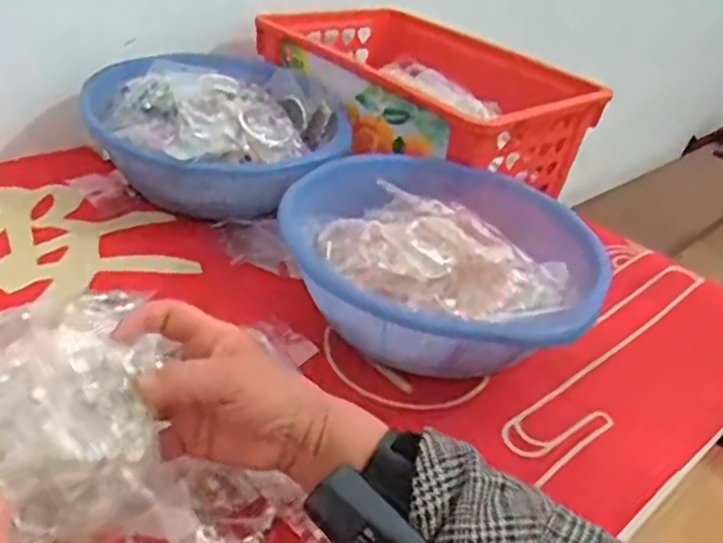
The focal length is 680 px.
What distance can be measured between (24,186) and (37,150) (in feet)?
0.229

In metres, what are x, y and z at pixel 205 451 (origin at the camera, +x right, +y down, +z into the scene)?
(-0.092, 0.106, 0.400)

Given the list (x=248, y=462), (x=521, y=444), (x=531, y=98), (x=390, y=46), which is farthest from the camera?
(x=390, y=46)

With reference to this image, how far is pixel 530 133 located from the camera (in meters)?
0.730

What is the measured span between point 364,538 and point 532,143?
20.88 inches

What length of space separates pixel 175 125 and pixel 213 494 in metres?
0.351

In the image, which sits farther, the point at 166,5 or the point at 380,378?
the point at 166,5

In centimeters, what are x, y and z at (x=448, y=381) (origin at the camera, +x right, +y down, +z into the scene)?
(6.7, 8.5, 52.5)

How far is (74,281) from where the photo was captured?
0.570 m

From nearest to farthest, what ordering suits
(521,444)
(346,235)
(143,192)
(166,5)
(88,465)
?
(88,465) → (521,444) → (346,235) → (143,192) → (166,5)

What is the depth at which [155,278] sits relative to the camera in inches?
23.68

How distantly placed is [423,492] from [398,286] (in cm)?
19.7

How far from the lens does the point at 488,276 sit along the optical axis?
51.9 centimetres

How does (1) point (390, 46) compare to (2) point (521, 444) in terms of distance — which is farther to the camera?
(1) point (390, 46)

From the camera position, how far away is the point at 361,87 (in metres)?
0.742

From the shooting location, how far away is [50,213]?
65.3 cm

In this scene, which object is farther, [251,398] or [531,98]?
[531,98]

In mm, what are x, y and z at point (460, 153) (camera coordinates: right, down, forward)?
(95, -113, 659)

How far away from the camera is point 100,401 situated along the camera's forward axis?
36.9cm

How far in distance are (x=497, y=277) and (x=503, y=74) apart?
422 mm

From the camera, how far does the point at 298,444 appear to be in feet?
1.229

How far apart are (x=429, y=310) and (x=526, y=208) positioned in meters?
0.168

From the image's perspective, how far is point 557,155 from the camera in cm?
77.0
